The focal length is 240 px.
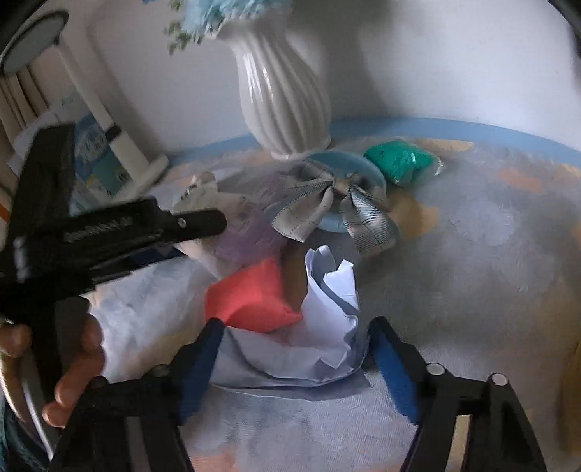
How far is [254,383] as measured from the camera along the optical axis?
0.11m

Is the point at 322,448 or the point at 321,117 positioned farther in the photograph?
the point at 321,117

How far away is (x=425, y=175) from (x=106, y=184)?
57.7cm

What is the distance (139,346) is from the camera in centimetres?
16.2

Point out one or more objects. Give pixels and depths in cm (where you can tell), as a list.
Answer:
- desk (487,263): 12.0 cm
- vase (284,96): 19.4 cm
- crumpled white tissue (331,318)

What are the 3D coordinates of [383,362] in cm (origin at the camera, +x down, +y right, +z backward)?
(5.4, 4.1, -8.9)

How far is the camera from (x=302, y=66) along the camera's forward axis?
19.0 cm

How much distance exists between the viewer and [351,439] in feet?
0.28

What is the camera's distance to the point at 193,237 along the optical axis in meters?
0.14

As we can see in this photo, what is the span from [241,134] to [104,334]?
0.35 m

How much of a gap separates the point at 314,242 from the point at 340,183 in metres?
0.05

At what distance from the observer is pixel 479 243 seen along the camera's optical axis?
131 mm

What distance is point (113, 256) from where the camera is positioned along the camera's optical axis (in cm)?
9.1

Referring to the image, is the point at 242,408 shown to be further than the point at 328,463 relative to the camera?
Yes

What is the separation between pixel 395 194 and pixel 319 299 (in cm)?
12.0

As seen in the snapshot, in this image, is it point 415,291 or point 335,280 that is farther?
point 415,291

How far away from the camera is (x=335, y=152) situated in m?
0.20

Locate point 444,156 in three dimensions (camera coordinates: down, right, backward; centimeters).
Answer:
(-8.6, 15.8, -20.2)
